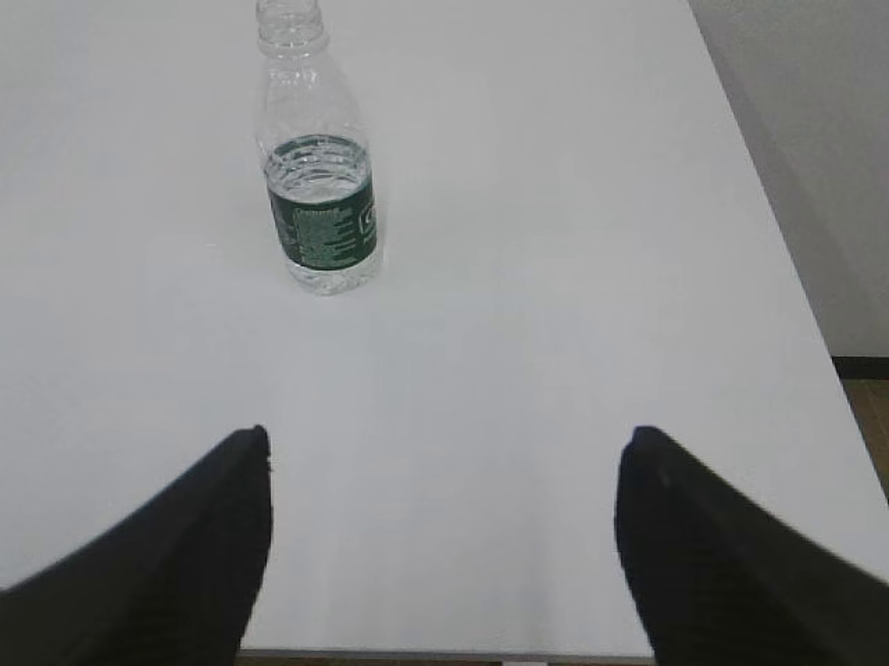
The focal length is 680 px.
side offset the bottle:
Left 6 cm
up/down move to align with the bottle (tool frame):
Up 1 cm
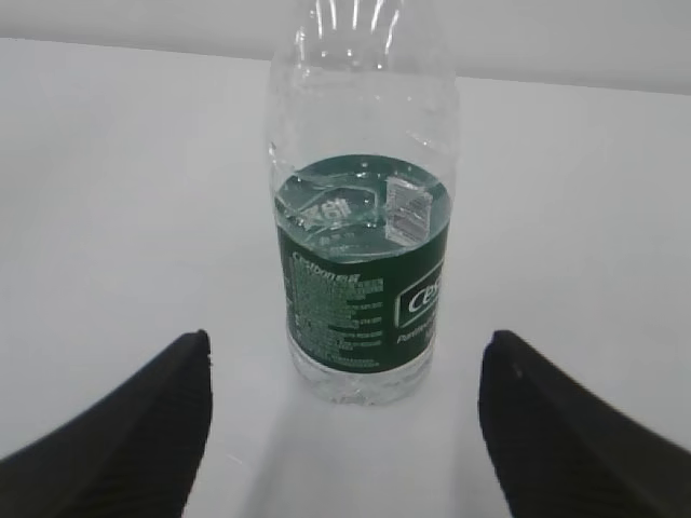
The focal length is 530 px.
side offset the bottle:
Right 2 cm
